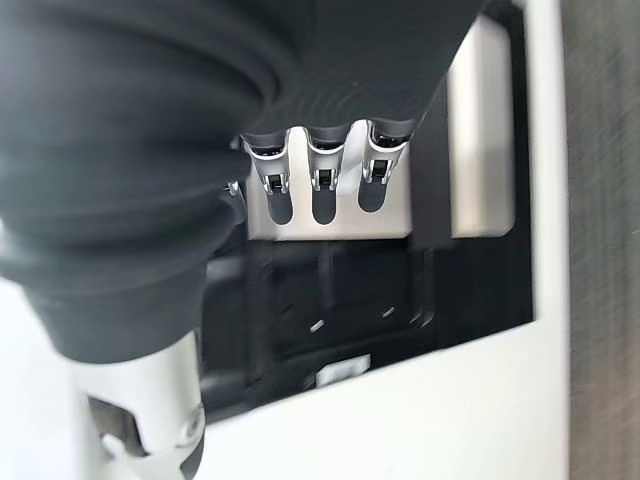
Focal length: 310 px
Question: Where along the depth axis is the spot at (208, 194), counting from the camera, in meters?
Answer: The depth is 0.061m.

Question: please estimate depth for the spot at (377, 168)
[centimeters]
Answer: It's roughly 14.2cm from the lens.

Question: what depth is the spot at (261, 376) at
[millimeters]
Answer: The camera is 238mm from the spot at (261, 376).

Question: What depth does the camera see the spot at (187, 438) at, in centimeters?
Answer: Depth: 9.1cm.

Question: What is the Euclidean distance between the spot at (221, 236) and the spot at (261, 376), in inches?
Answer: Best guess: 7.7in.

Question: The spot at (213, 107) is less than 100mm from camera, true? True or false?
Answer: True

